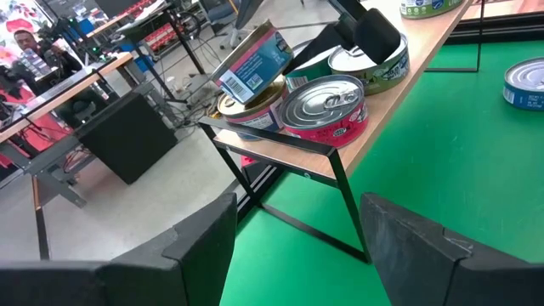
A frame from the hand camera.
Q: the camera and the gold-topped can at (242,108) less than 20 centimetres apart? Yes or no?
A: No.
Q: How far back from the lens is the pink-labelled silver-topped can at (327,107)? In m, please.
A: 0.258 metres.
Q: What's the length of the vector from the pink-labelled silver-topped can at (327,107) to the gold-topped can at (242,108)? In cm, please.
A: 9.3 centimetres.
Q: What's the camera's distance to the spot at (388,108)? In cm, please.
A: 27.0 centimetres.
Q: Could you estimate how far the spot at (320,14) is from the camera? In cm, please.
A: 343.5 centimetres.
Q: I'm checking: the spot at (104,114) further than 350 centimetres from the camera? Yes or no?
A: No.
